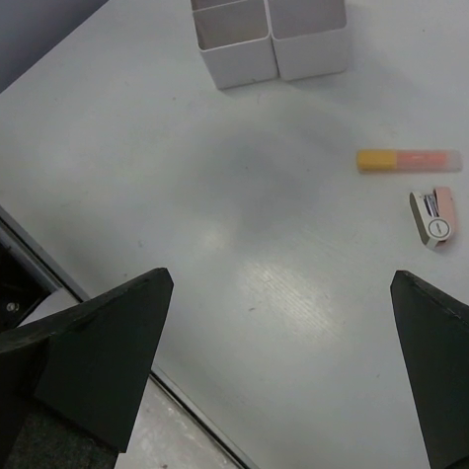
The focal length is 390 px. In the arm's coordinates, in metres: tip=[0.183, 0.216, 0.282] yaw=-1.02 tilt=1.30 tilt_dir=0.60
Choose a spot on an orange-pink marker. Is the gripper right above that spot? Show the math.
Orange-pink marker: pixel (371, 160)
Spot straight below the gripper: (332, 356)
Offset right in the image ≈ 0.053 m
Offset up in the image ≈ 0.214 m
Image right, in the arm's axes = (cos(yaw), sin(yaw)) = (cos(-1.02), sin(-1.02)) = (0.523, -0.852)
Image up, in the arm's axes = (-sin(yaw), cos(yaw)) = (0.852, 0.523)
Move = offset right × image right + offset up × image up = 0.053 × (0.523, -0.852) + 0.214 × (0.852, 0.523) = (0.210, 0.067) m
Goal = tip + move = (0.183, 0.216) + (0.210, 0.067) = (0.393, 0.283) m
Distance to move = √(0.210² + 0.067²) = 0.220 m
Lined up (within 0.02 m)? 0.220 ≥ 0.02, so no
